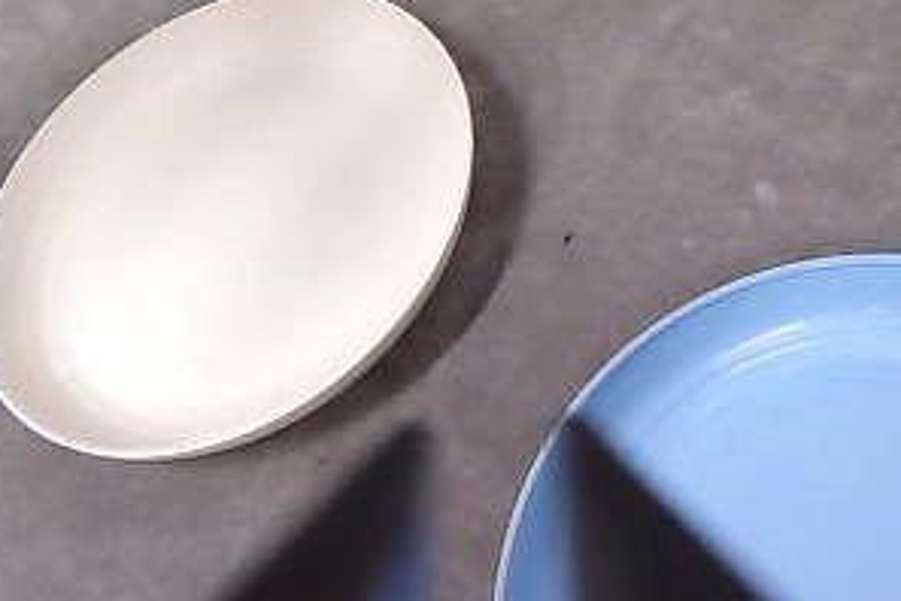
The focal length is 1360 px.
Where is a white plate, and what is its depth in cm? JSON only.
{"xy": [232, 213], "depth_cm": 51.6}
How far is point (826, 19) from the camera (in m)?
0.473
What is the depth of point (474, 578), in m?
0.405
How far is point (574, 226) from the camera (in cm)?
46.3
